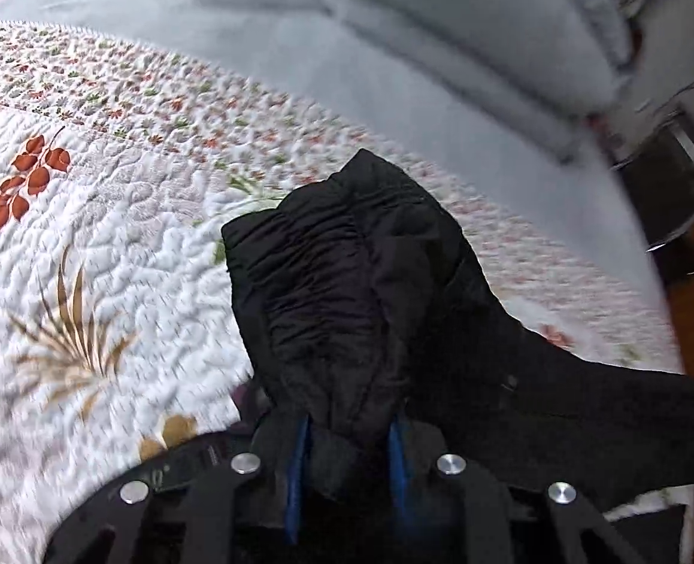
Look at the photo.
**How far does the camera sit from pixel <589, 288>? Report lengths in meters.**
~0.572 m.

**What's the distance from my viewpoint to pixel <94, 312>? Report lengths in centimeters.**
~21.6 cm.

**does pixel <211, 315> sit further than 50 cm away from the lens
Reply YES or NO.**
NO.

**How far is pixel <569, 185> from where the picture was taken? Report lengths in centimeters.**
~75.0 cm.

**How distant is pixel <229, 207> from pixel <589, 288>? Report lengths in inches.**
~24.1 in.

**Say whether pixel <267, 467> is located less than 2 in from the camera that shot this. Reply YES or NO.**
NO.

